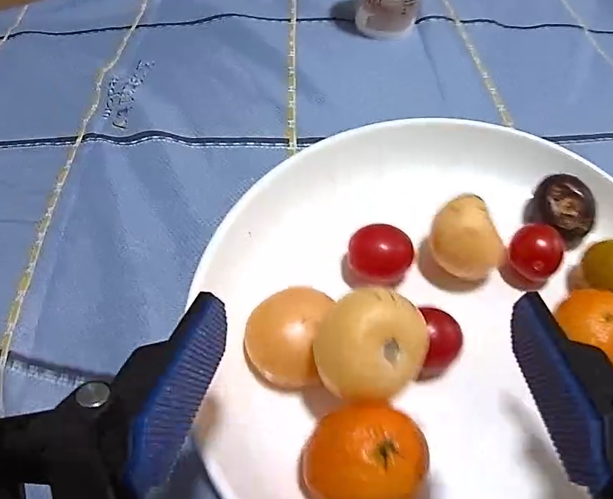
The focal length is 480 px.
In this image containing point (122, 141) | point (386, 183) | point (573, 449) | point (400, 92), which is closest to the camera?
point (573, 449)

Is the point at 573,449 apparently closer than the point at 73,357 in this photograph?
Yes

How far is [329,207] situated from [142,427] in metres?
0.18

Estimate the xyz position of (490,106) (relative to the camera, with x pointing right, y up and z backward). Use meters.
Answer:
(0.139, 0.107, -0.327)

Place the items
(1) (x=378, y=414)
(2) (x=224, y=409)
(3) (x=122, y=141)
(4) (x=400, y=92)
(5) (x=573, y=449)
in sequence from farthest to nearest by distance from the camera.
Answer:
(4) (x=400, y=92), (3) (x=122, y=141), (2) (x=224, y=409), (1) (x=378, y=414), (5) (x=573, y=449)

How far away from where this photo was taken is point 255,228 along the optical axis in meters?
0.23

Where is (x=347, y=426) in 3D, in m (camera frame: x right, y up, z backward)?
(0.013, -0.062, -0.157)

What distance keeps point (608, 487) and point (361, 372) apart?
0.350 feet

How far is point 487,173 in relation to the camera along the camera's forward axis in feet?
0.85

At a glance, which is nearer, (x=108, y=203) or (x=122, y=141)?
(x=108, y=203)

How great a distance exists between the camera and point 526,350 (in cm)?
10.5

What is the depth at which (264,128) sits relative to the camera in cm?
31.3

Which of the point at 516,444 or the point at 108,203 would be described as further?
the point at 108,203

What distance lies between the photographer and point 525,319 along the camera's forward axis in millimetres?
104

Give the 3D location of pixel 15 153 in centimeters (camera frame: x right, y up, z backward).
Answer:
(-21.9, 6.2, -29.9)

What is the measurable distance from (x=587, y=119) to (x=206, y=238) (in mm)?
300

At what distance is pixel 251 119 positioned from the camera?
31.8 cm

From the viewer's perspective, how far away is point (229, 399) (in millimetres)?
185

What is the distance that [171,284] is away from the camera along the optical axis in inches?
9.48

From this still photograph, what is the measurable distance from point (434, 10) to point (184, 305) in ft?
1.18

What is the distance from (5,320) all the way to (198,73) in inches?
9.18

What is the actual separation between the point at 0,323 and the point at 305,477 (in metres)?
0.18

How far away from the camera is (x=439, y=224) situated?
21.9 cm
